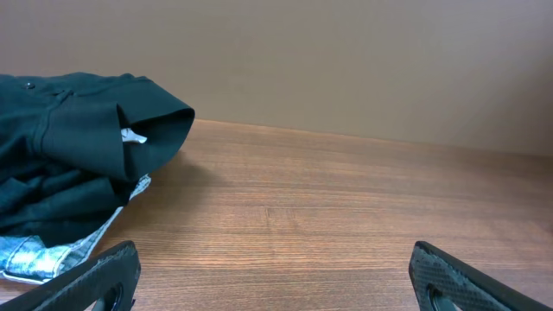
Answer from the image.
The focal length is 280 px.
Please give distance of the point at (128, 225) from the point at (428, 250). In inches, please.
12.5 in
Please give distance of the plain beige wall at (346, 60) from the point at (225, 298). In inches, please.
19.3 in
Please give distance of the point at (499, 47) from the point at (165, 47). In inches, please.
27.4 in
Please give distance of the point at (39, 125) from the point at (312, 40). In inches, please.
17.7 in
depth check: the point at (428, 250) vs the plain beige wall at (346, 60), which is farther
the plain beige wall at (346, 60)
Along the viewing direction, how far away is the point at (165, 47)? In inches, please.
20.0 in
